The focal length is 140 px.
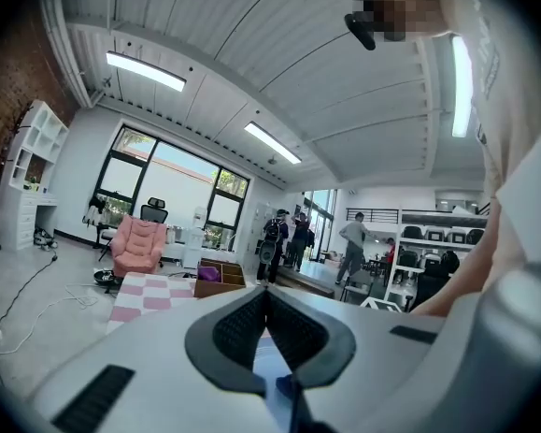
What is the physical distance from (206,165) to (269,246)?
101.59 inches

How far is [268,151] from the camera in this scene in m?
3.071

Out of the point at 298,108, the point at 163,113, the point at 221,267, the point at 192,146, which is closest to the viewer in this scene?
the point at 221,267

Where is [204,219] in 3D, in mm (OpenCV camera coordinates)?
(-1428, 59, 2854)

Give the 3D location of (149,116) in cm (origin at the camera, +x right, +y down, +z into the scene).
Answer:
(-247.3, -208.2, 195.6)

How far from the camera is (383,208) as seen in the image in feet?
14.841

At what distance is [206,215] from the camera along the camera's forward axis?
2.888 metres

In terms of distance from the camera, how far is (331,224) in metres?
5.594

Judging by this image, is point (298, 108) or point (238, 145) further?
point (238, 145)

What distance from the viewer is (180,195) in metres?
2.985

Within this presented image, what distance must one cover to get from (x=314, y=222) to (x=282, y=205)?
1.466m

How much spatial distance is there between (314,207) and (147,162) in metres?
5.262

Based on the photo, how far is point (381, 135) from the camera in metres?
1.732

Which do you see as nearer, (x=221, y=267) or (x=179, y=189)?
(x=221, y=267)

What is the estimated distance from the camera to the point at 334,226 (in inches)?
214.84

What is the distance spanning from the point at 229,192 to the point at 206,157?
43.61 inches

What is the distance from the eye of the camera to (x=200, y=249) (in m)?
2.750

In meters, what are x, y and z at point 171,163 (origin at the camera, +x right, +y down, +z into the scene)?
(-2.308, -1.261, 2.765)

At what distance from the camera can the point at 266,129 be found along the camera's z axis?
92.11 inches

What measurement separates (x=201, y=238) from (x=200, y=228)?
21.9cm

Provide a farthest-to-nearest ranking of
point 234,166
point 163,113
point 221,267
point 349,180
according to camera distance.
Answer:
point 234,166 > point 349,180 > point 163,113 > point 221,267

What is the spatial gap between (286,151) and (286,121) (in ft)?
1.649

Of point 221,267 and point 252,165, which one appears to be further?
point 252,165
